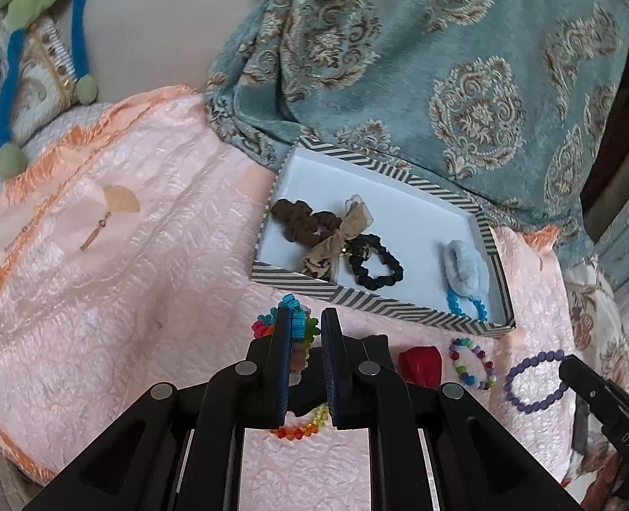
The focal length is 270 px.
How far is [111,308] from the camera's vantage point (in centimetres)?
17.1

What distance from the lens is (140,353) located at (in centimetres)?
17.6

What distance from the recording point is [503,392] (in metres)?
0.23

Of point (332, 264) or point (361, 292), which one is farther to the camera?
point (332, 264)

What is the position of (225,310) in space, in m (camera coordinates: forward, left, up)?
(0.228, 0.077, -0.048)

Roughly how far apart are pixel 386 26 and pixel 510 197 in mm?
400

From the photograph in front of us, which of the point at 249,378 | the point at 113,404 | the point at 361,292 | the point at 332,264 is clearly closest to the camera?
the point at 249,378

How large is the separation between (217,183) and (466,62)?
1.517 ft

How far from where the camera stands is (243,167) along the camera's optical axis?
0.35 meters

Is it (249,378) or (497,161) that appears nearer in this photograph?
(249,378)

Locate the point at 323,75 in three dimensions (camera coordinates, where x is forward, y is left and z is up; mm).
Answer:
(387, -17, 298)

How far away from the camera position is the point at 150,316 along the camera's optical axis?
19.3 cm

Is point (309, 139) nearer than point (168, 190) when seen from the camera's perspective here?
No

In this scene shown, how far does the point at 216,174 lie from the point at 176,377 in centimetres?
23.4

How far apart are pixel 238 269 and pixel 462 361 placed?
0.871ft

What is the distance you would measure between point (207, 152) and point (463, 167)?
1.430 feet

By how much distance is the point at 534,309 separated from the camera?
0.36 m

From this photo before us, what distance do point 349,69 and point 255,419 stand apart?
45.5 cm

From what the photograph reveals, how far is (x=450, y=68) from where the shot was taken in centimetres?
34.9

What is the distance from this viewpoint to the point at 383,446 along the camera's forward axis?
5.1cm

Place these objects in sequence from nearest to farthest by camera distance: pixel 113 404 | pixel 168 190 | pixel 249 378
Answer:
pixel 249 378, pixel 113 404, pixel 168 190

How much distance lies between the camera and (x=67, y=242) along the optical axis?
0.681 feet

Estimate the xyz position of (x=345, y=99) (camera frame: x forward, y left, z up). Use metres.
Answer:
(0.399, -0.053, 0.256)
